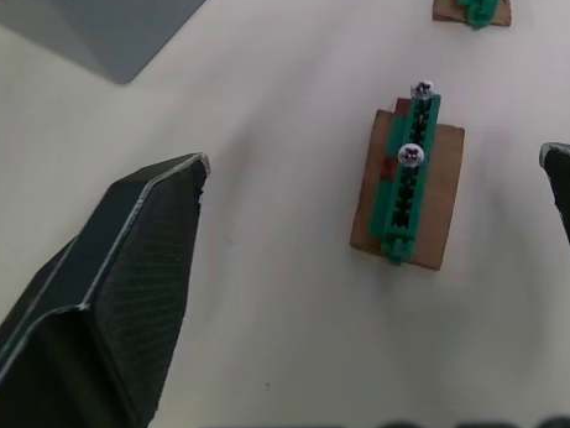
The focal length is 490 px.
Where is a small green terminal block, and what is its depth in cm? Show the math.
Position in the image: (411, 137)
Edge pixels: (388, 257), (421, 82)
Apparent size = √((421 − 388)² + (257 − 82)²) = 178 px
Actual size ≈ 4.7 cm
Distance = focal length × actual size ÷ apparent size = 490 × 4.7 ÷ 178 = 12.9 cm
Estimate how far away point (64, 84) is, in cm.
16.1
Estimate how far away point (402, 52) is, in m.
0.165
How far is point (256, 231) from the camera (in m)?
0.133
